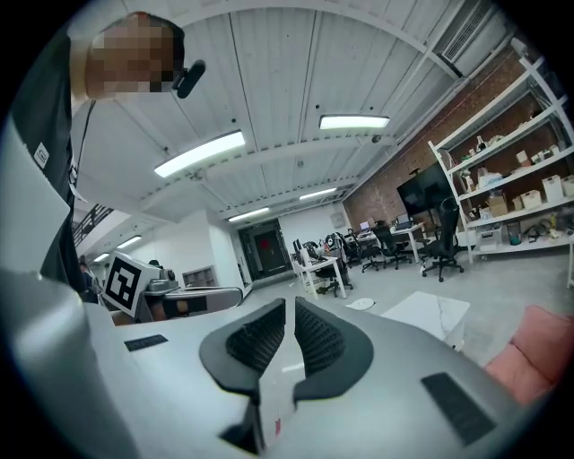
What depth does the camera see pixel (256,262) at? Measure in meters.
4.844 meters
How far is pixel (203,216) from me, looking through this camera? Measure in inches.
135.7 inches
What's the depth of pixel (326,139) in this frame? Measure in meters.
2.380 meters
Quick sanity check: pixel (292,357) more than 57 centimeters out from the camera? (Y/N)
Y
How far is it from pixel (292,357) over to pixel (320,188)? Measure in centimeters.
449.8 centimeters
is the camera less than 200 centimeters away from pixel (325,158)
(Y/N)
N
